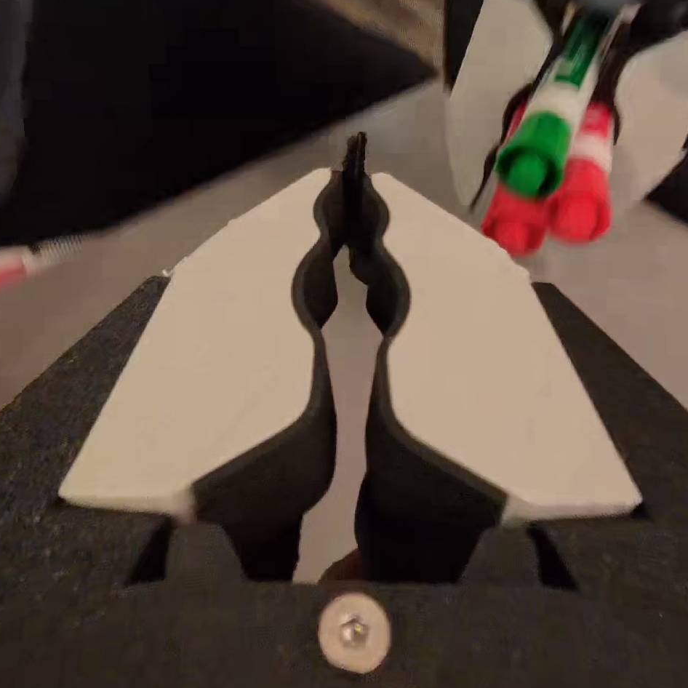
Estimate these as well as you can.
Estimate the camera's range to the green cap at x=532, y=158. About 151 millimetres.
Can you tell if point x=548, y=275 is closer to the camera than point x=317, y=193? Return a boolean. False
Point x=240, y=126 nearer to the lens than point x=449, y=294? Return a boolean. False
Quick one: point x=345, y=601 or point x=57, y=205, which is farther out from the camera? Point x=57, y=205.
camera to point x=252, y=472 distance pls About 70 millimetres.
